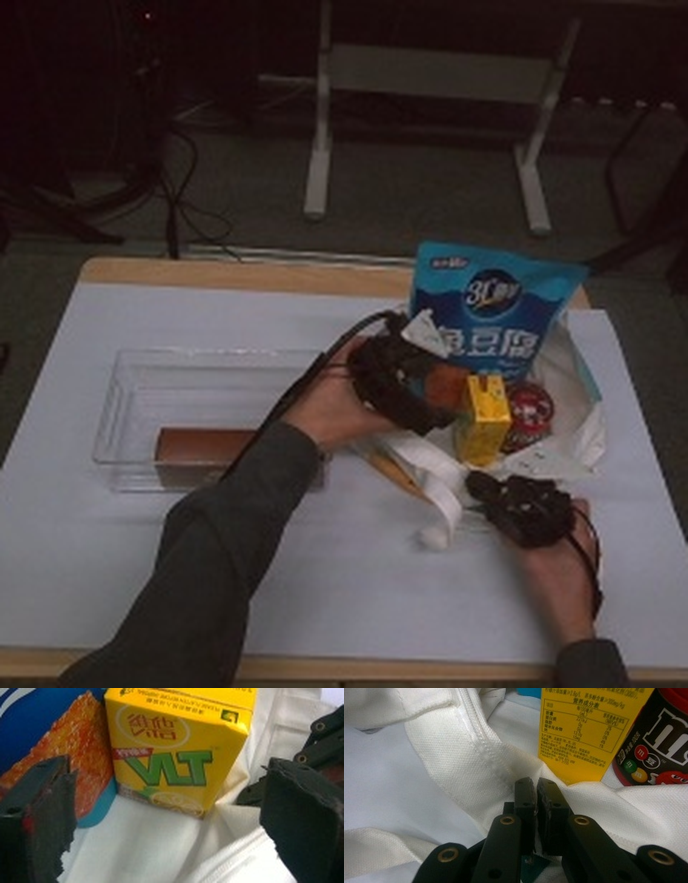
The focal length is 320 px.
Which lies at the greater depth: the yellow drink carton at [177, 731] or the surface at [309, 871]?
The yellow drink carton at [177, 731], I'd say.
From the camera's point of view, which is nearer: the surface at [116, 731] or the surface at [25, 753]?
The surface at [25, 753] is closest.
Farther one, the surface at [141, 800] or the surface at [334, 690]?
That's the surface at [334, 690].
Compare the depth of the surface at [116, 738] and the surface at [71, 702]. Which is farther?
It would be the surface at [116, 738].
